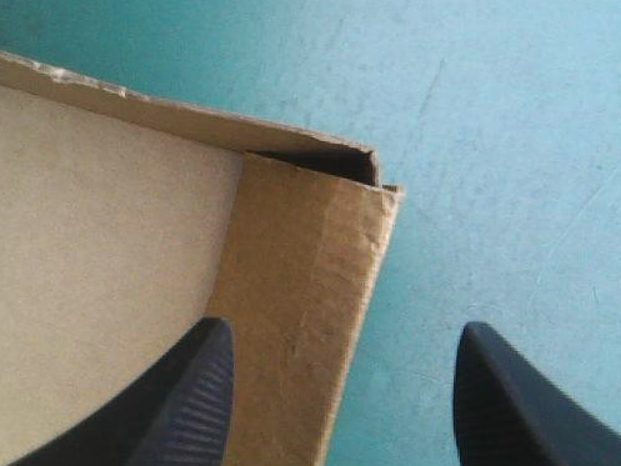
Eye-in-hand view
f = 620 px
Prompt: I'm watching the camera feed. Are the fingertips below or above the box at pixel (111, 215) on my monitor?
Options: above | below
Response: below

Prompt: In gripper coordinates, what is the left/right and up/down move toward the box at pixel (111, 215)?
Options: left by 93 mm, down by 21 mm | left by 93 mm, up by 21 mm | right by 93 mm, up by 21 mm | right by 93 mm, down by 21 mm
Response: left by 93 mm, down by 21 mm

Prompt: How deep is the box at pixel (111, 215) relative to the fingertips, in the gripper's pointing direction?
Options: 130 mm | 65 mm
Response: 130 mm

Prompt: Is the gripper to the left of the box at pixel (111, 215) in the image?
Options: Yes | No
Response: No

